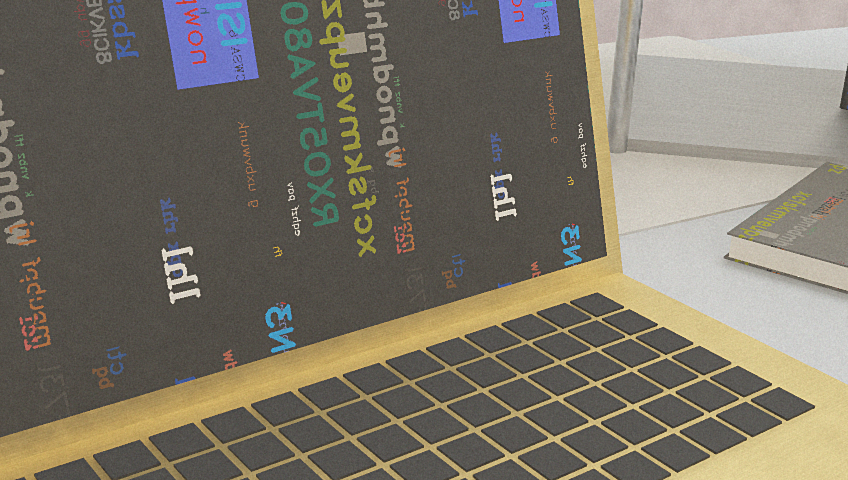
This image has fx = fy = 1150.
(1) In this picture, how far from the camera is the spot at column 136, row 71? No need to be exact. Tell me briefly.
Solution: Roughly 379 mm.
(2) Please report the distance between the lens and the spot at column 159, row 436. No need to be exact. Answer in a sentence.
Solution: The spot at column 159, row 436 sits about 378 mm away.
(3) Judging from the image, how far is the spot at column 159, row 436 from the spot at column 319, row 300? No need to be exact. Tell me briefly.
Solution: Approximately 80 mm.
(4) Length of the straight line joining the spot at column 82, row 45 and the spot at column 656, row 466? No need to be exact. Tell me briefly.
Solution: Approximately 230 mm.
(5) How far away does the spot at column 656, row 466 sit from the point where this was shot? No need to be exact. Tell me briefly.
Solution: Looks like 372 mm.
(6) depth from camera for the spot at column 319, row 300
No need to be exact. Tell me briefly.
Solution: Somewhere near 424 mm.
